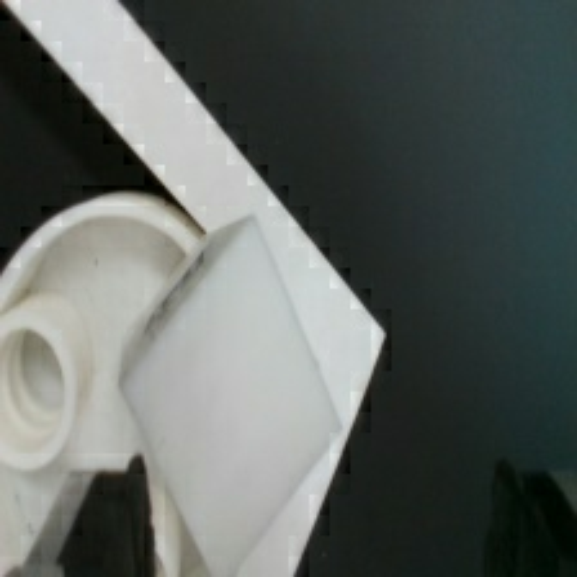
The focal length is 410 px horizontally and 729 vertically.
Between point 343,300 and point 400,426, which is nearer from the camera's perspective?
point 343,300

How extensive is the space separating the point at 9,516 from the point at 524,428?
0.768 feet

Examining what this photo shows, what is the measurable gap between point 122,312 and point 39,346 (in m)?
0.031

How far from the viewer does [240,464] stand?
0.088 m

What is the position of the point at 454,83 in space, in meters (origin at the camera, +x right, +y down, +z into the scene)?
(0.074, -0.052, 0.187)

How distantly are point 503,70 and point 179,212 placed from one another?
15.3cm

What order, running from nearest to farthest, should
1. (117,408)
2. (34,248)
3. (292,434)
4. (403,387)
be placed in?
(292,434) → (34,248) → (117,408) → (403,387)

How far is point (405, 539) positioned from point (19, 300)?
0.588 feet

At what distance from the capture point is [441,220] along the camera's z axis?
0.632 feet

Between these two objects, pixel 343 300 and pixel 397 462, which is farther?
pixel 397 462

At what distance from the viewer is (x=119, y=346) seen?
6.43 inches

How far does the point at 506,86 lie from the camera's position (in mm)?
192

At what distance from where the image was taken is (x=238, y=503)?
8.9 centimetres

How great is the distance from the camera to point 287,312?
8.7 centimetres

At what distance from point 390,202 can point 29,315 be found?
0.476ft

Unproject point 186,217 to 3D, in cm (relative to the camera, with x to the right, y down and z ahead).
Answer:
(-3.8, -1.3, 14.5)

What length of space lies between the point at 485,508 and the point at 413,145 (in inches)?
4.53

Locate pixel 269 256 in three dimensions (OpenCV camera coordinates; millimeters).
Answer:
(-5, -3, 86)

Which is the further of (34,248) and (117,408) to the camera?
(117,408)

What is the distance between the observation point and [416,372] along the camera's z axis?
0.649ft

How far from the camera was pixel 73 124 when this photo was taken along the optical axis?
15.8 centimetres

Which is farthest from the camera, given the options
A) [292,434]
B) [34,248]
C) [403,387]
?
[403,387]

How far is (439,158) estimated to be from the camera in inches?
7.45
